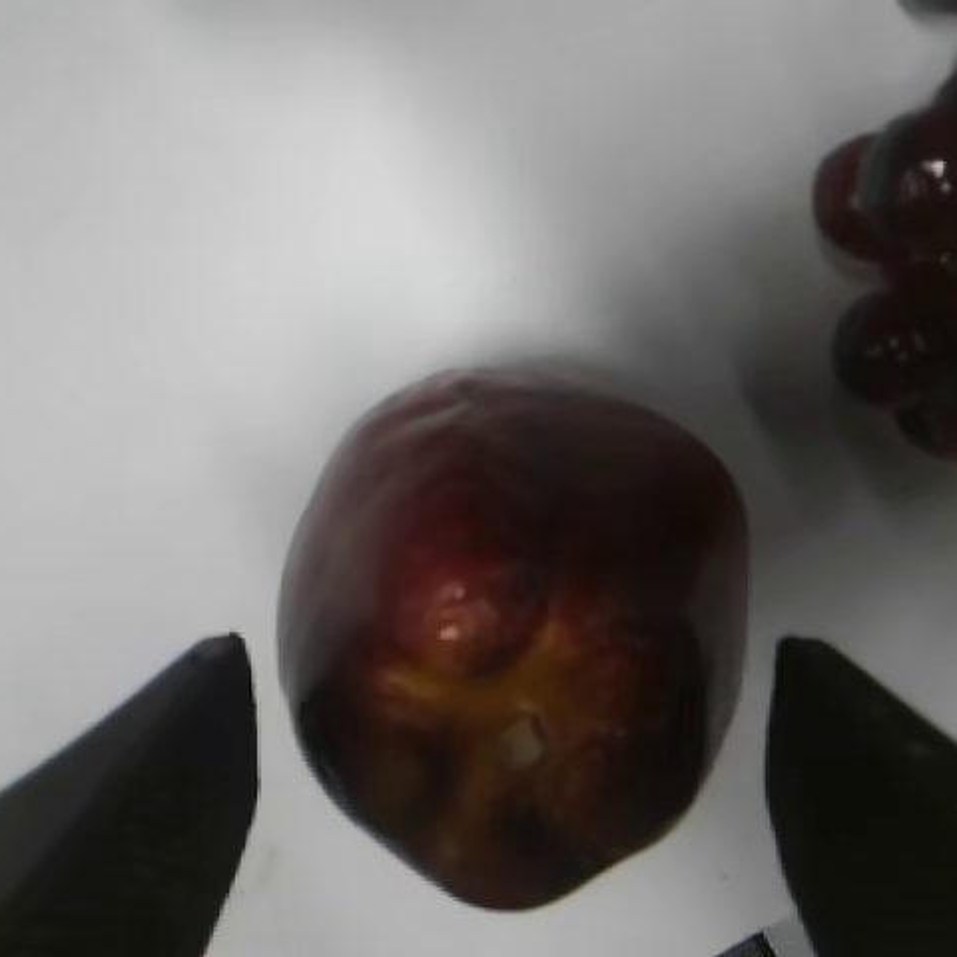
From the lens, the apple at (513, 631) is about 11 cm away.
